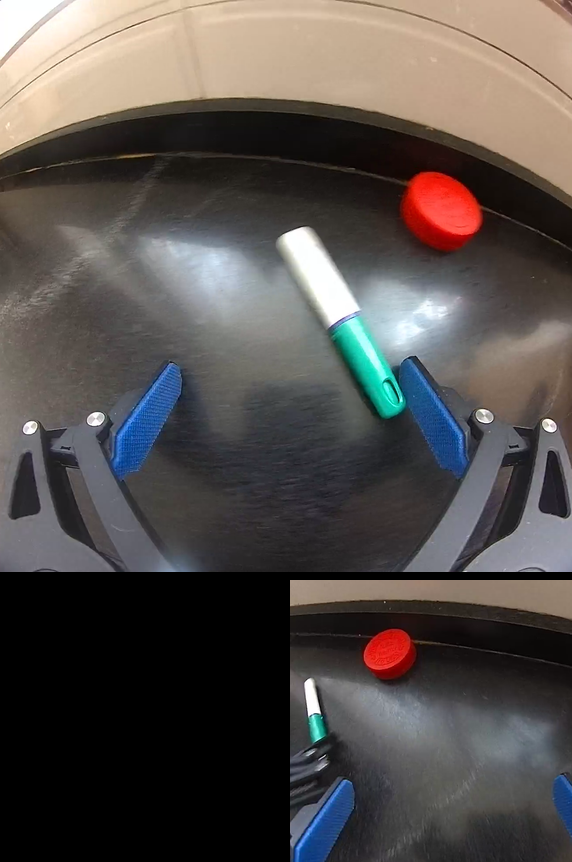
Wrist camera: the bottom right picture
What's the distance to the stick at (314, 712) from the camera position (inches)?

approximately 8.2 inches

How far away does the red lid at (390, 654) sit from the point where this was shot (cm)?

approximately 21.9 centimetres

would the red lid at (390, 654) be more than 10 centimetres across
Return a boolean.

false

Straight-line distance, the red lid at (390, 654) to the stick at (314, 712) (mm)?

approximately 92 millimetres

